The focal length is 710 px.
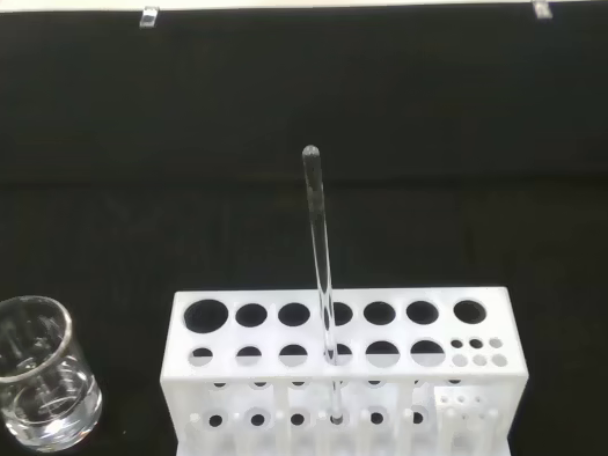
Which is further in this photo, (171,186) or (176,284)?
(171,186)

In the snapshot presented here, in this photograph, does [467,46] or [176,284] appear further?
[467,46]

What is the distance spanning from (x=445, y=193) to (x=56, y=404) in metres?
0.389

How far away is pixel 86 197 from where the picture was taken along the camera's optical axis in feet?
2.233

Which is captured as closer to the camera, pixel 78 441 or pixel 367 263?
pixel 78 441

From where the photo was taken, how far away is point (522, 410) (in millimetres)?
509

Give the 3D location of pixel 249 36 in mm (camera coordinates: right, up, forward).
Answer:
(-66, 234, 873)

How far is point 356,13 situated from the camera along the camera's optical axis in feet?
2.963

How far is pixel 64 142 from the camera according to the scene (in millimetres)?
739

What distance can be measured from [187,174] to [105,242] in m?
0.110

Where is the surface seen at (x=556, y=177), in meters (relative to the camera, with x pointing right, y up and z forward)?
(0.243, 0.048, 0.681)

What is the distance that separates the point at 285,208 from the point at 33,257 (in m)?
0.227

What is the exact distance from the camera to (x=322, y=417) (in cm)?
43.4

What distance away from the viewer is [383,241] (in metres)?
0.629

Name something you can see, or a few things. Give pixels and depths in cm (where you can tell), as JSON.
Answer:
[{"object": "rod", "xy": [322, 282], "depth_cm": 40.2}, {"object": "beaker", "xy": [29, 370]}, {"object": "rack", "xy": [343, 385]}]

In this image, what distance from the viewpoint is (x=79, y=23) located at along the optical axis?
903 mm

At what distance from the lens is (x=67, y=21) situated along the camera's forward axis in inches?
35.76

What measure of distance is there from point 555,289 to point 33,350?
16.05 inches
